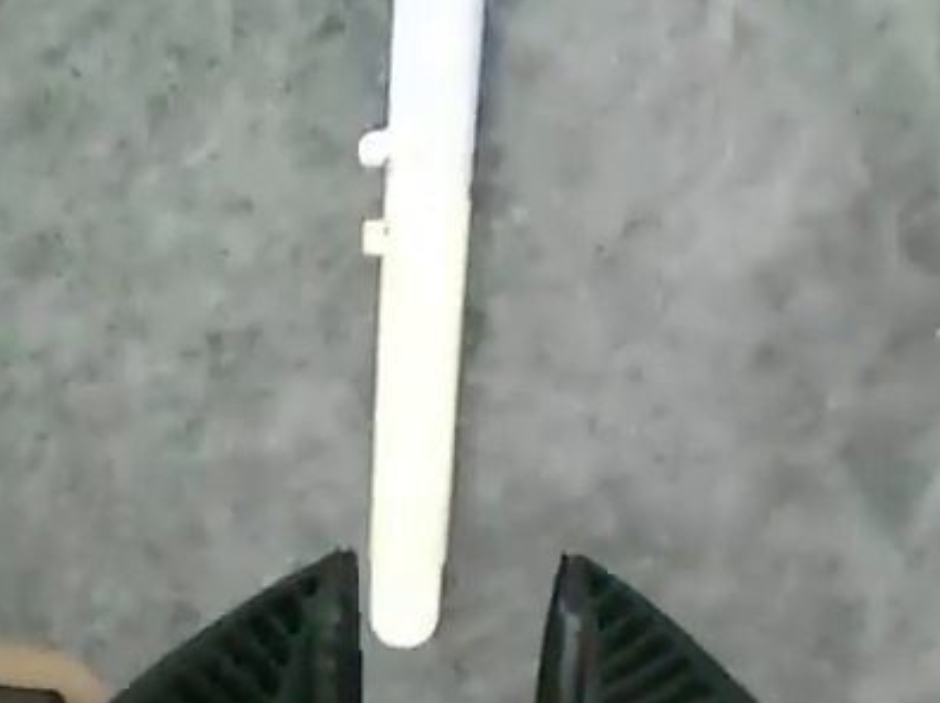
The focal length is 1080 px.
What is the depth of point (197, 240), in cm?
16.0
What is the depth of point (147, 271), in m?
0.161
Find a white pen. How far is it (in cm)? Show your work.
Position in the image: (434, 233)
Endpoints: (362, 242), (467, 249)
Size in pixels = sqrt((467 - 362)**2 + (249 - 242)**2) = 105 px
Physical size ~ 1.6 cm
Distance from the camera = focal length * physical size / size in pixels = 1080 * 1.6 / 105 = 16.5 cm
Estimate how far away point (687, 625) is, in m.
0.187
